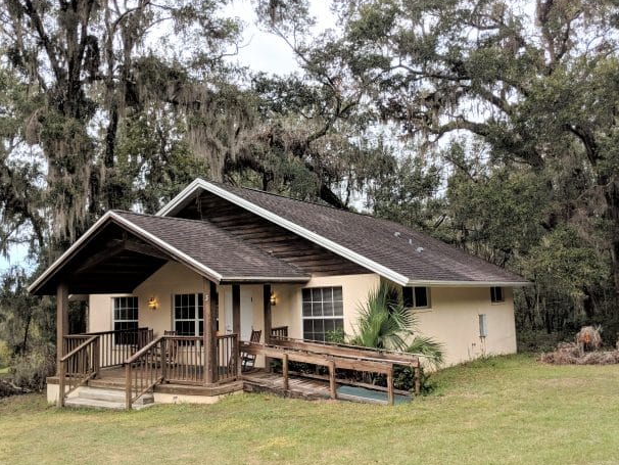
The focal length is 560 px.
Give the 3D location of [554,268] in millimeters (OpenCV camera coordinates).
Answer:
(7328, 1071, 16676)

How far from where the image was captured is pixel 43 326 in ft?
65.5

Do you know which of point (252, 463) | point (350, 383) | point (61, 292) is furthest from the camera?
point (61, 292)

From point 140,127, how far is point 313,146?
7647 millimetres

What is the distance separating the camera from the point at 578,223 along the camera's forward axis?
17.9 m

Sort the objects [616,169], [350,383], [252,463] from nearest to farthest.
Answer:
[252,463] < [350,383] < [616,169]

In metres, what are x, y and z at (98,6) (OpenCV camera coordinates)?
(-6.63, -7.10, 17.87)

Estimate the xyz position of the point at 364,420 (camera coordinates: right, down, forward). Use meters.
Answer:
(0.78, 2.67, 7.95)

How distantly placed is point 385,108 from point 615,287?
1063 centimetres

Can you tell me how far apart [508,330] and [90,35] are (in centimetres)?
1645

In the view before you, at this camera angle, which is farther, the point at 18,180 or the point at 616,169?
the point at 18,180

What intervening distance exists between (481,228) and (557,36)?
23.7 feet

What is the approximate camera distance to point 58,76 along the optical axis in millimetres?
18286

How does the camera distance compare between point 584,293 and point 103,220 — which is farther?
point 584,293

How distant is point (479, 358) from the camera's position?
15024 mm

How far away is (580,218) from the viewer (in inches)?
710

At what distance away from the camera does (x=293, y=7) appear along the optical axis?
74.4 feet

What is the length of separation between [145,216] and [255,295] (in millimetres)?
3170

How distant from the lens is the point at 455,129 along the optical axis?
71.2 ft

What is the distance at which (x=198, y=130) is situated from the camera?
61.4 feet

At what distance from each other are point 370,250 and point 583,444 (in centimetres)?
712

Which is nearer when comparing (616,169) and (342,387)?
(342,387)

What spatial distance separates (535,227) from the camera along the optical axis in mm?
17922
